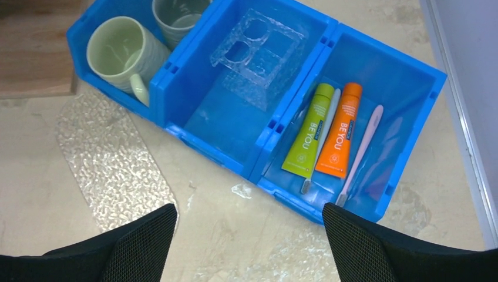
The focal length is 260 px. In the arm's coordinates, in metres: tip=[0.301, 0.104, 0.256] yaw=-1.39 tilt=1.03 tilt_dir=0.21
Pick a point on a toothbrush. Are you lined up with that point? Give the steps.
Toothbrush: at (376, 117)
Going straight down, the gripper lands at: (256, 215)
Gap right in the picture ≈ 0.194 m
Gap up in the picture ≈ 0.150 m
Picture right, in the arm's axes = (cos(yaw), sin(yaw)) = (cos(-1.39), sin(-1.39)) = (0.180, -0.984)
Picture up, in the arm's axes = (-sin(yaw), cos(yaw)) = (0.984, 0.180)
Move = gap right × picture right + gap up × picture up = 0.194 × (0.180, -0.984) + 0.150 × (0.984, 0.180) = (0.183, -0.164) m
Target = tip + move = (0.301, 0.104) + (0.183, -0.164) = (0.484, -0.060) m
Distance to move = √(0.183² + (-0.164)²) = 0.246 m
Lined up (within 0.02 m)? 0.246 ≥ 0.02, so no
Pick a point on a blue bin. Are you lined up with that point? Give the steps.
Blue bin: at (224, 123)
Going straight down, the gripper lands at: (256, 215)
Gap right in the picture ≈ -0.052 m
Gap up in the picture ≈ 0.145 m
Picture right, in the arm's axes = (cos(yaw), sin(yaw)) = (cos(-1.39), sin(-1.39)) = (0.180, -0.984)
Picture up, in the arm's axes = (-sin(yaw), cos(yaw)) = (0.984, 0.180)
Move = gap right × picture right + gap up × picture up = -0.052 × (0.180, -0.984) + 0.145 × (0.984, 0.180) = (0.133, 0.077) m
Target = tip + move = (0.301, 0.104) + (0.133, 0.077) = (0.434, 0.181) m
Distance to move = √(0.133² + 0.077²) = 0.154 m
Lined up (within 0.02 m)? 0.154 ≥ 0.02, so no
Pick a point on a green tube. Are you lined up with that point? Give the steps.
Green tube: at (298, 164)
Going straight down, the gripper lands at: (256, 215)
Gap right in the picture ≈ 0.063 m
Gap up in the picture ≈ 0.074 m
Picture right, in the arm's axes = (cos(yaw), sin(yaw)) = (cos(-1.39), sin(-1.39)) = (0.180, -0.984)
Picture up, in the arm's axes = (-sin(yaw), cos(yaw)) = (0.984, 0.180)
Move = gap right × picture right + gap up × picture up = 0.063 × (0.180, -0.984) + 0.074 × (0.984, 0.180) = (0.084, -0.049) m
Target = tip + move = (0.301, 0.104) + (0.084, -0.049) = (0.385, 0.055) m
Distance to move = √(0.084² + (-0.049)²) = 0.097 m
Lined up (within 0.02 m)? 0.097 ≥ 0.02, so no
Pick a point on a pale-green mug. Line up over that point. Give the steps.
Pale-green mug: at (127, 54)
Going straight down, the gripper lands at: (256, 215)
Gap right in the picture ≈ -0.190 m
Gap up in the picture ≈ 0.232 m
Picture right, in the arm's axes = (cos(yaw), sin(yaw)) = (cos(-1.39), sin(-1.39)) = (0.180, -0.984)
Picture up, in the arm's axes = (-sin(yaw), cos(yaw)) = (0.984, 0.180)
Move = gap right × picture right + gap up × picture up = -0.190 × (0.180, -0.984) + 0.232 × (0.984, 0.180) = (0.194, 0.229) m
Target = tip + move = (0.301, 0.104) + (0.194, 0.229) = (0.495, 0.333) m
Distance to move = √(0.194² + 0.229²) = 0.300 m
Already lined up (within 0.02 m)? 0.300 ≥ 0.02, so no
